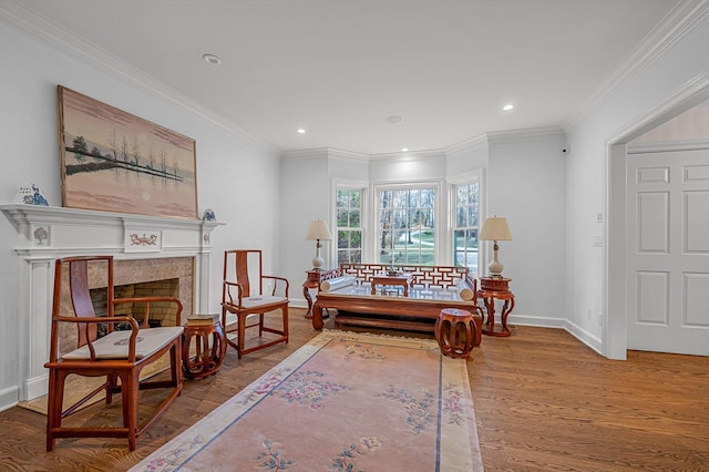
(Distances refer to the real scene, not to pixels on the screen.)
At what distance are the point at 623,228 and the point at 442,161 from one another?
2706 mm

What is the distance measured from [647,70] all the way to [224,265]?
448 cm

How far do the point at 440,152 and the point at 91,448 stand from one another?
5102mm

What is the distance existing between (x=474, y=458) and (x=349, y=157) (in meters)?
4.49

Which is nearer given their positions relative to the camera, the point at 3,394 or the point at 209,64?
the point at 3,394

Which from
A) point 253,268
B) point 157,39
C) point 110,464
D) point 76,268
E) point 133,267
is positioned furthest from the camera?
point 253,268

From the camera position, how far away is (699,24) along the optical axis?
1929mm

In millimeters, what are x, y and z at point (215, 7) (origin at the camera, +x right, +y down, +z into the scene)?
(-922, -1517, 1992)

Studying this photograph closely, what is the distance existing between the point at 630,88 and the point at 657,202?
1266 millimetres

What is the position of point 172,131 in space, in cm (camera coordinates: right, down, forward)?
(-196, -112, 322)

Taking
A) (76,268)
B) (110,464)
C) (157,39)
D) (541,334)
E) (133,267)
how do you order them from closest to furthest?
(110,464) → (76,268) → (157,39) → (133,267) → (541,334)

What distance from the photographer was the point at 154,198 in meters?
3.01

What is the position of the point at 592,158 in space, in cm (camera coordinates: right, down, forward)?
(257, -83, 325)

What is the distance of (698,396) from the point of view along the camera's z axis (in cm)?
221

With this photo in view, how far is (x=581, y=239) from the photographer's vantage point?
3.52 m

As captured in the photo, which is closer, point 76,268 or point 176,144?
point 76,268

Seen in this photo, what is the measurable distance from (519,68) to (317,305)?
320 centimetres

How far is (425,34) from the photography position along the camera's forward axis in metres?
2.23

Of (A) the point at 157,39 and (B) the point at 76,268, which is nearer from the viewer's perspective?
(B) the point at 76,268

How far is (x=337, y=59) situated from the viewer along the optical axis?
2541mm

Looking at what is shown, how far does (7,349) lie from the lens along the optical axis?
2000 mm

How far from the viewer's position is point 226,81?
9.63 feet

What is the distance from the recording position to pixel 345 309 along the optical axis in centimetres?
368
